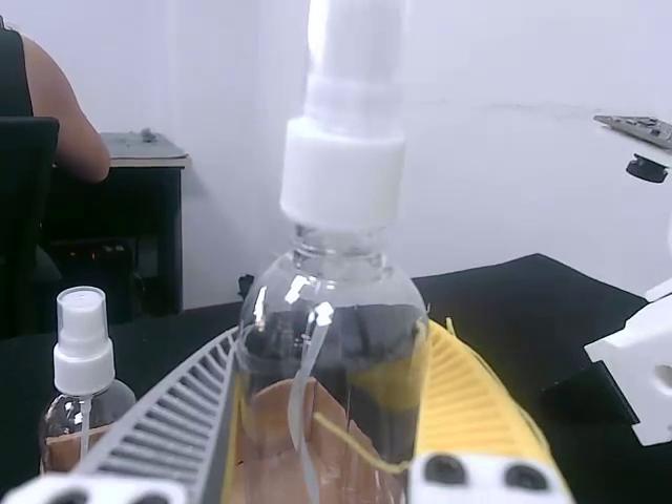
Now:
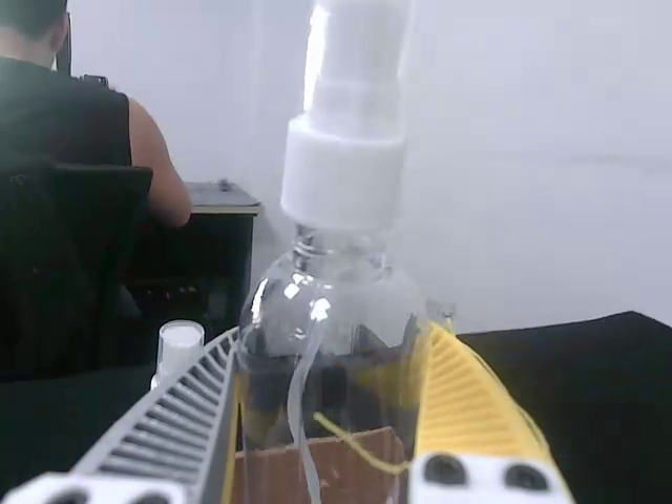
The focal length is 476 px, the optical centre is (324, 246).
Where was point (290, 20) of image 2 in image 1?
out of view
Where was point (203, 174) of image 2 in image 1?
[122, 125]
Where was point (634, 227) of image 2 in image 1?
[544, 173]
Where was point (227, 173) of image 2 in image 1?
[148, 123]
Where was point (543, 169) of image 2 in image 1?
[463, 118]
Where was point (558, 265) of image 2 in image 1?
[476, 210]
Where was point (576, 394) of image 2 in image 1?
[486, 330]
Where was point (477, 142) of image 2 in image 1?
[402, 90]
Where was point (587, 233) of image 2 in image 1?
[502, 180]
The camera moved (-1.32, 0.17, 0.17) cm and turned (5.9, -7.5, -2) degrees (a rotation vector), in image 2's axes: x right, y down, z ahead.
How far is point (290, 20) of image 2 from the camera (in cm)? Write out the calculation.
Match in image 1: out of view, so can't triangulate
Depth by eye ≈ 157.2 cm
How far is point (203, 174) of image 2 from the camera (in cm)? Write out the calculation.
Match in image 1: (122, 125)
Lens distortion: small
Corrected for the turn = (122, 125) rotated by (-5.9, 7.5, 2) degrees = (199, 175)
Parallax in x = 199 - 203 = -4 px, too small to triangulate
Depth by eye ≈ 181.9 cm
